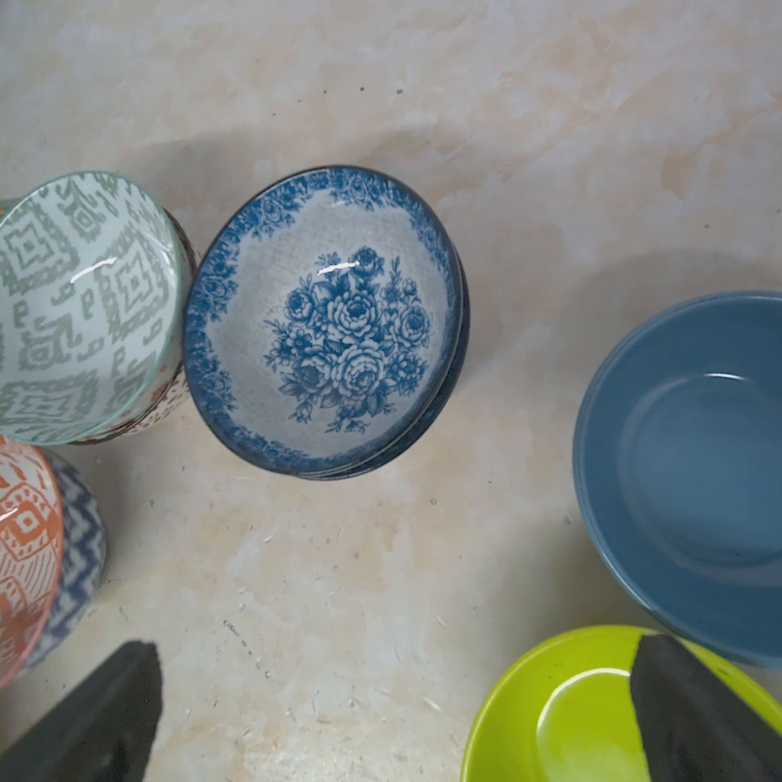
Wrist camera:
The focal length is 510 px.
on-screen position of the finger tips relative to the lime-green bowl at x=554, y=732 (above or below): above
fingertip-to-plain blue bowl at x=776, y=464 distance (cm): 18.2
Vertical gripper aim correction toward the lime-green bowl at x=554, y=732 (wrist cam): down
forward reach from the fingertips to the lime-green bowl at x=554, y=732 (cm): 5.4
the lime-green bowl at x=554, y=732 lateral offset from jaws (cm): right: 6.4
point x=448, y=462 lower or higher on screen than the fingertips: higher
